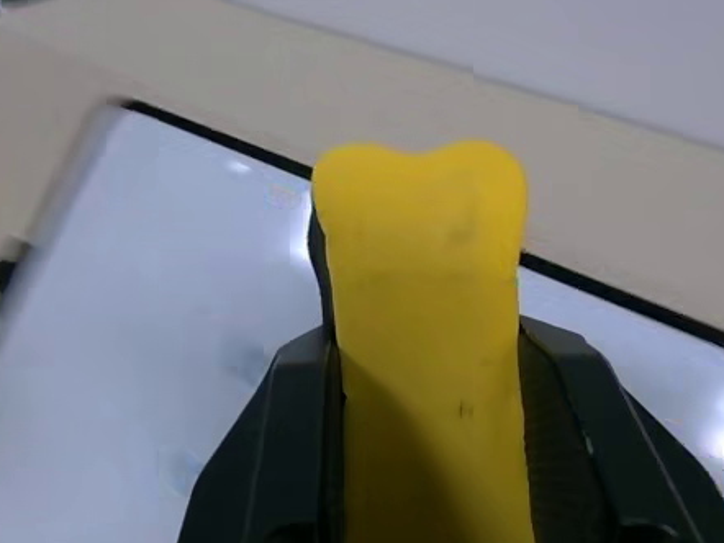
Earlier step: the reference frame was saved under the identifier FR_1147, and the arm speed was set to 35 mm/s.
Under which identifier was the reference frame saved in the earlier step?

The reference frame was saved under the identifier FR_1147.

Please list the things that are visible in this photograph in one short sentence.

A yellow object, dark gripper jaws, a glossy white board with a black edge, and a pale surface are visible.

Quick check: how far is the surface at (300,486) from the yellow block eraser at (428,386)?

3.0 centimeters

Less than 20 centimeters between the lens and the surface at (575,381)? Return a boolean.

true

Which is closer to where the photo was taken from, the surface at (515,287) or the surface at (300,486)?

the surface at (300,486)

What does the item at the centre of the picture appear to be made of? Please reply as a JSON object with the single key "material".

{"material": "smooth plastic or rubber"}

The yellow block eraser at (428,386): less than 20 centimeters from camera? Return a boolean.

true

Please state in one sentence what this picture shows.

The picture shows a yellow object with a notched, rounded end between dark gripper jaws, above a glossy white board with a black edge.

